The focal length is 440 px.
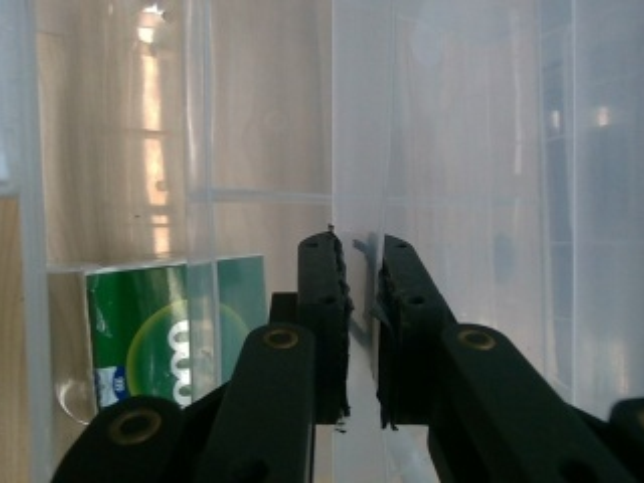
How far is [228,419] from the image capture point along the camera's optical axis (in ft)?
0.185

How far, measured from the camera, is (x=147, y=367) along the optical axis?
171 millimetres

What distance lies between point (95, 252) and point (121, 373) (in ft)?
0.305

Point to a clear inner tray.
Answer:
(431, 151)

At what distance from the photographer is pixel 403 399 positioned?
8.4 cm

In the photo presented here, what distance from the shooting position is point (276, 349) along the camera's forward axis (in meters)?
0.071

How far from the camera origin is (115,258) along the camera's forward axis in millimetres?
238

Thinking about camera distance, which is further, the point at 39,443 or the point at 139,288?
the point at 39,443

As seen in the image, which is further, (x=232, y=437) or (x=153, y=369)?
(x=153, y=369)

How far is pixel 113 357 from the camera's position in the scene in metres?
0.165

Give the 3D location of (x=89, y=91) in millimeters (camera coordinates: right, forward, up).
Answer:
(-127, 234, 82)

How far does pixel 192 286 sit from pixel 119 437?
0.426 ft

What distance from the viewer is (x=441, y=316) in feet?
0.265

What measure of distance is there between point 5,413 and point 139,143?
0.155 metres

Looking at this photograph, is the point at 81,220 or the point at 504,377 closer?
the point at 504,377

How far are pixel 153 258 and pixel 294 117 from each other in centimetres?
12.1

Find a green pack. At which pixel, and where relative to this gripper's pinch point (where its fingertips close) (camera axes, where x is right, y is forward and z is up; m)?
[149, 349], offset (-0.075, 0.059, -0.036)

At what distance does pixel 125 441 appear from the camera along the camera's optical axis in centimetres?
5.4

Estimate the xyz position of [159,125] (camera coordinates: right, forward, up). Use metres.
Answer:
(-0.095, 0.254, 0.068)
